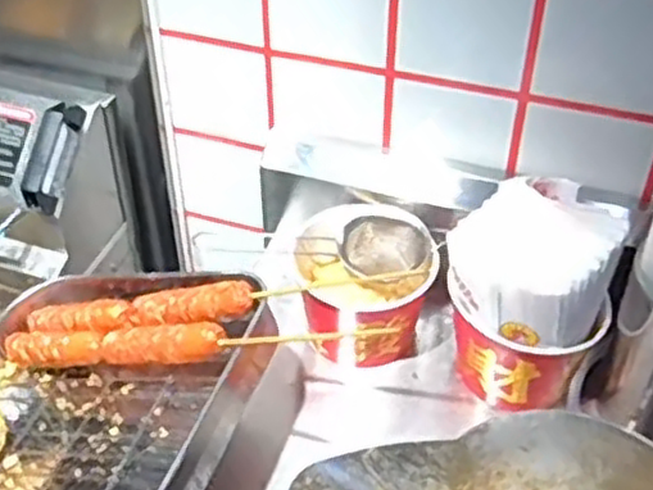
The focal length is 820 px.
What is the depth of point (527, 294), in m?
0.65
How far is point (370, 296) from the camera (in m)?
0.71
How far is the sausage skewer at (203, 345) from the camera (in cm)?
62.8
